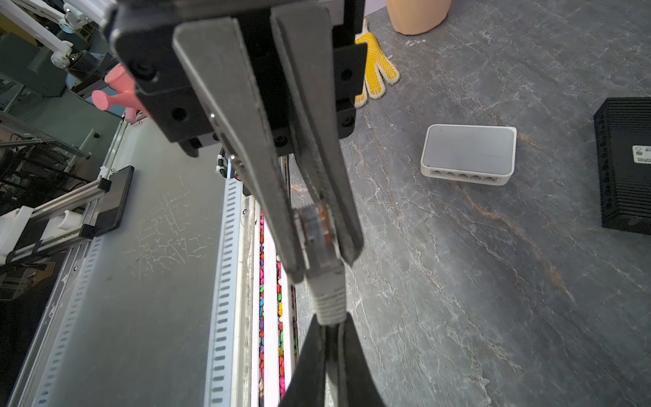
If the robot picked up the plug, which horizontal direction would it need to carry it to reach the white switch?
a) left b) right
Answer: b)
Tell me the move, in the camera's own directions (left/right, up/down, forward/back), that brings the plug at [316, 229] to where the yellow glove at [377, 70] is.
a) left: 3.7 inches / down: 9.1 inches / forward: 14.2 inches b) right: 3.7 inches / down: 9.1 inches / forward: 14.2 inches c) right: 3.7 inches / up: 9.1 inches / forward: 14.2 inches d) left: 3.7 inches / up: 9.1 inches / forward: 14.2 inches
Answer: c)
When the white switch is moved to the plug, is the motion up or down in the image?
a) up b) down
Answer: b)
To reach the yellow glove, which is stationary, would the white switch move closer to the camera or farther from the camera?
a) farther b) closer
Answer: a)
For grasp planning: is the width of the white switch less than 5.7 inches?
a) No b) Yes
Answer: b)
